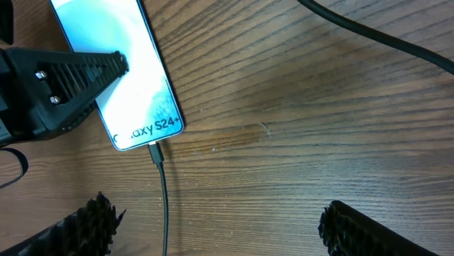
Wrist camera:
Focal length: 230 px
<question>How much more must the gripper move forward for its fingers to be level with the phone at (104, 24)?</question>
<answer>About 16.5 centimetres along the axis.</answer>
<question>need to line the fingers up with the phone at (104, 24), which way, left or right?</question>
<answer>Left, that's it.</answer>
